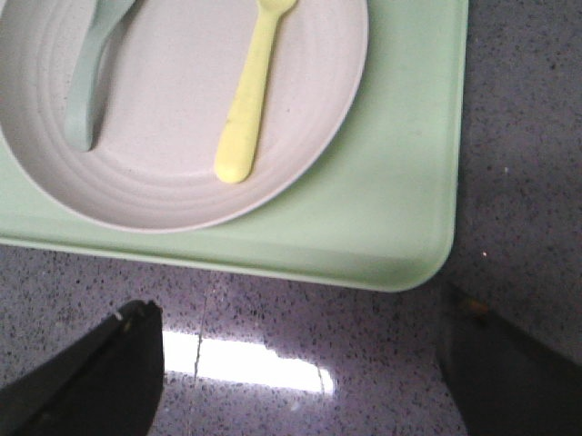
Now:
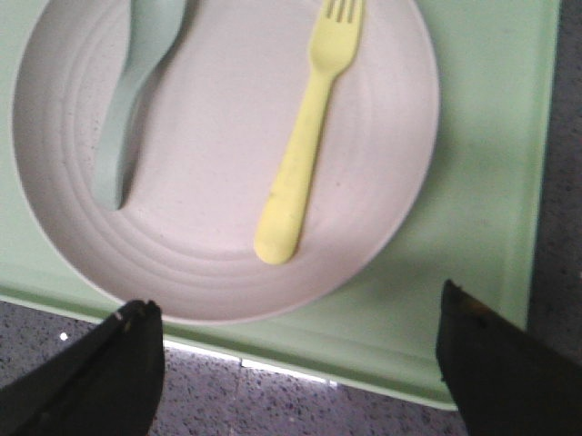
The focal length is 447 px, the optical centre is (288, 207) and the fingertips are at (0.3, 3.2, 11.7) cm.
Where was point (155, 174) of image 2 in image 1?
[122, 116]
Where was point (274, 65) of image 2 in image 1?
[227, 11]
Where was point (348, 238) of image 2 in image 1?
[297, 152]
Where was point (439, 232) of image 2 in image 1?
[376, 141]
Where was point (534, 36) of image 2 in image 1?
out of view
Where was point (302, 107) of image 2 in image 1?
[252, 43]
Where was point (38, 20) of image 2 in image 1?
out of view
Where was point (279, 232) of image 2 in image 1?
[236, 153]
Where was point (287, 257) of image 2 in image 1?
[244, 176]
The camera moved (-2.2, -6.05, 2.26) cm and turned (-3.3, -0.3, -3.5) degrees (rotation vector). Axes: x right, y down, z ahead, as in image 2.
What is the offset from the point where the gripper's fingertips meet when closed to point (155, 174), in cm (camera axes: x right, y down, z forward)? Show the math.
Match in image 1: (122, 116)
Lens distortion: small
Corrected for the turn = (122, 116) rotated by (3.3, 0.3, 3.5) degrees = (129, 79)
Shift in y = 79 - 174 = -95 px
Pixels from centre = 79 - 207 = -128 px
Depth = (focal length * move down - pixels from centre * move ahead) / shift = (447 * (-6.05) - (-128) * 2.26) / (-95) = (-2704.35 - (-289.28)) / (-95) = -2415.07 / (-95) = 25.4 cm
Right of the camera = (x - centre x) * depth / focal length = (155 - 288) * 25.4 / 447 = -7.6 cm
Down from the camera = (y - centre y) * depth / focal length = (174 - 207) * 25.4 / 447 = -1.9 cm
Offset = (right, down, depth) - fingertips = (-7.6, -1.9, 25.4) - (0.3, 3.2, 11.7) = (-7.9, -5.1, 13.7) cm
Between the fingers? no
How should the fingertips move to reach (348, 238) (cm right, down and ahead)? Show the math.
Match in image 1: (297, 152)
Lens distortion: small
Corrected for the turn = (297, 152) rotated by (3.3, 0.3, 3.5) degrees = (304, 126)
Shift in y = 126 - 238 = -112 px
Pixels from centre = 126 - 207 = -81 px
Depth = (focal length * move down - pixels from centre * move ahead) / shift = (447 * (-6.05) - (-81) * 2.26) / (-112) = (-2704.35 - (-183.06)) / (-112) = -2521.29 / (-112) = 22.5 cm
Right of the camera = (x - centre x) * depth / focal length = (348 - 288) * 22.5 / 447 = 3.0 cm
Down from the camera = (y - centre y) * depth / focal length = (238 - 207) * 22.5 / 447 = 1.6 cm
Offset = (right, down, depth) - fingertips = (3.0, 1.6, 22.5) - (0.3, 3.2, 11.7) = (2.7, -1.6, 10.8) cm
Between the fingers? no
